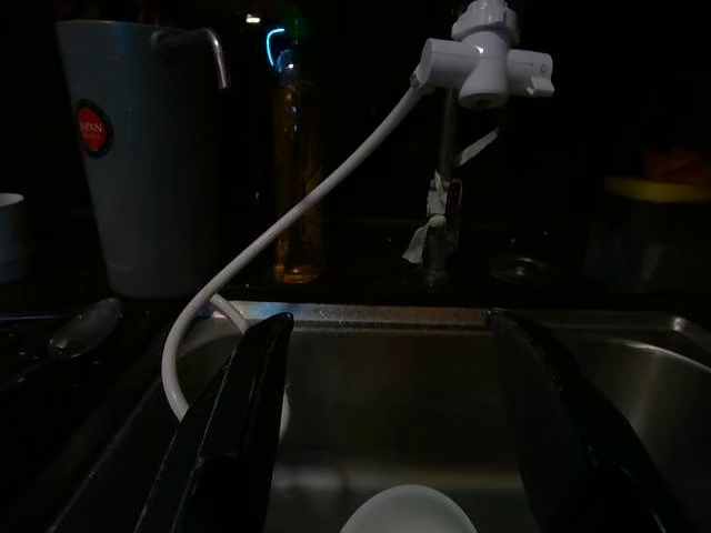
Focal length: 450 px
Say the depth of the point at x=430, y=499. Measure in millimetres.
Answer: It's roughly 357 millimetres from the lens.
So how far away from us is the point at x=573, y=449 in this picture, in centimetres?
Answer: Depth: 6.9 centimetres.
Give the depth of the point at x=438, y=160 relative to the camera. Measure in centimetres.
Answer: Depth: 45.7 centimetres.
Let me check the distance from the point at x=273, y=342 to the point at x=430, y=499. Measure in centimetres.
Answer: Approximately 33.1 centimetres.
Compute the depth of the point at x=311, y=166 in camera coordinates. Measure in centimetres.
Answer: It's about 43.8 centimetres away.
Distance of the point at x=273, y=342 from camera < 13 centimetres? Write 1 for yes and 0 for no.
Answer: 1
